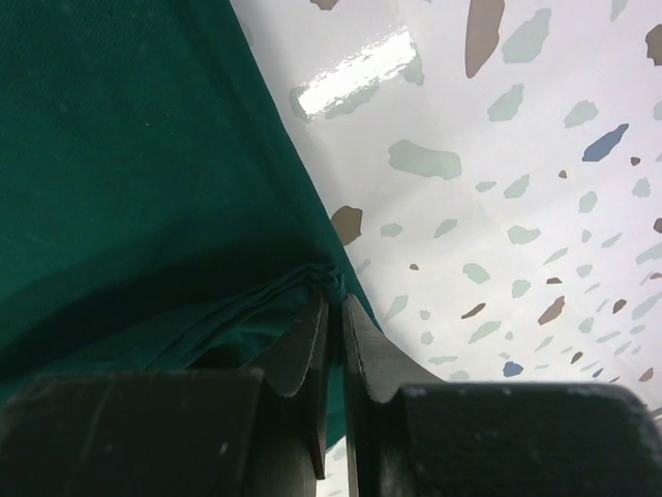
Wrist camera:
the dark green cloth wrap at x=123, y=155 depth from viewpoint: 121 mm
the point at x=542, y=335 camera depth: 246 mm
depth at the point at x=433, y=265: 186 mm
depth reading for the point at x=141, y=224: 136 mm
the point at x=347, y=345 vs the point at x=571, y=45 nearer: the point at x=347, y=345
the dark green cloth wrap at x=123, y=155 / the point at x=347, y=345 distance: 87 mm
distance camera to the point at x=601, y=325: 255 mm
the point at x=433, y=265 → the point at x=542, y=335 length: 110 mm
